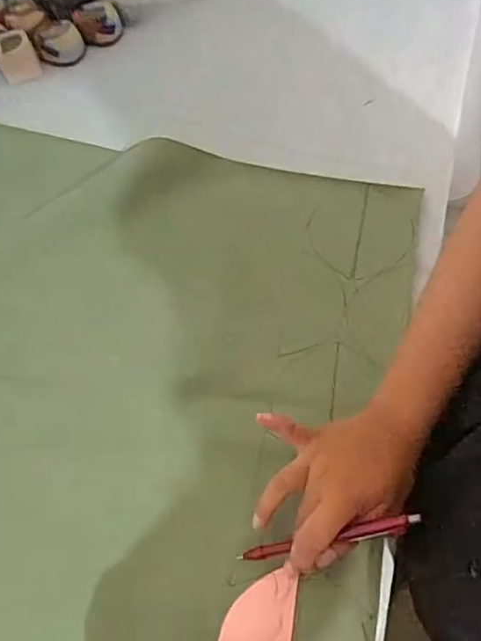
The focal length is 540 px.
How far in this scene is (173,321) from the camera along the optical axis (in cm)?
52.6

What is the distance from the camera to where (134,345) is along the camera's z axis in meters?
0.513

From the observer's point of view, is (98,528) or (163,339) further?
(163,339)

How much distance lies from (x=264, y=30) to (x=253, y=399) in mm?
637

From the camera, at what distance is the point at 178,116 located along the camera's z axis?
67.2 cm

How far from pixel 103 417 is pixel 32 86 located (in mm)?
470

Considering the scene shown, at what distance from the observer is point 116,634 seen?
1.358ft

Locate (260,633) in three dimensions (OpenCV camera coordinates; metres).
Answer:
(0.015, 0.229, 0.404)

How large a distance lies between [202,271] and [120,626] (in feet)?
1.019

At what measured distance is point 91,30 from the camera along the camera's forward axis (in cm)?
72.7

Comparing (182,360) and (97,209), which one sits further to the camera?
(97,209)

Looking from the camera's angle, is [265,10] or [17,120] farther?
[265,10]

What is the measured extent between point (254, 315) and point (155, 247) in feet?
0.414

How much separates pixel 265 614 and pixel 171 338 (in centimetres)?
24.4

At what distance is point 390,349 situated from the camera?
49.1cm

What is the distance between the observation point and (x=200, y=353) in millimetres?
510

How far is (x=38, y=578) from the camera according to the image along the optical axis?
1.467 ft

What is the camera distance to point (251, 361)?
50.5 centimetres

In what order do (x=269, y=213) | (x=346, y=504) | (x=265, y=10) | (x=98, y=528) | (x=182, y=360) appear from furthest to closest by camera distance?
(x=265, y=10) → (x=269, y=213) → (x=182, y=360) → (x=98, y=528) → (x=346, y=504)

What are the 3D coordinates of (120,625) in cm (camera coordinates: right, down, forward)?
(-8.9, 22.8, 41.7)

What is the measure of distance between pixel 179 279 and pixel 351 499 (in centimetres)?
26.9

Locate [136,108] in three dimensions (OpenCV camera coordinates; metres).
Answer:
(-0.130, -0.265, 0.666)

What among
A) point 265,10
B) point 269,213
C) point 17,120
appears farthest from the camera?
point 265,10
